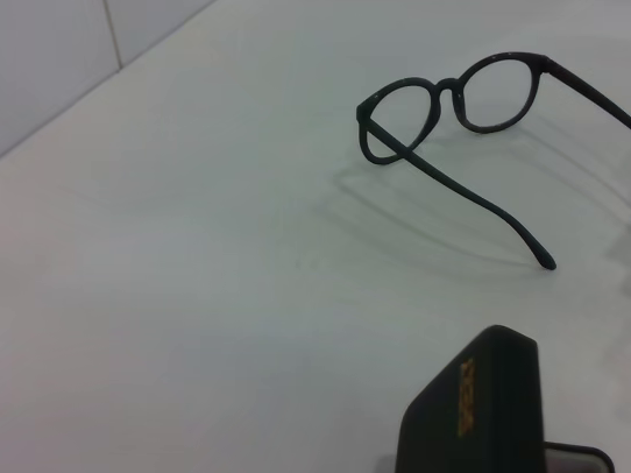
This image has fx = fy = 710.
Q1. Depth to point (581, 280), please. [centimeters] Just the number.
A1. 37.0

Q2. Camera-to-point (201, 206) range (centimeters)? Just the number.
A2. 43.6

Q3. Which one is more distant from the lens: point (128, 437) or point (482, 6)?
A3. point (482, 6)

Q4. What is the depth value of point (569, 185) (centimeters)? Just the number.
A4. 43.8

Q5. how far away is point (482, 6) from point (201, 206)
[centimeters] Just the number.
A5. 39.2

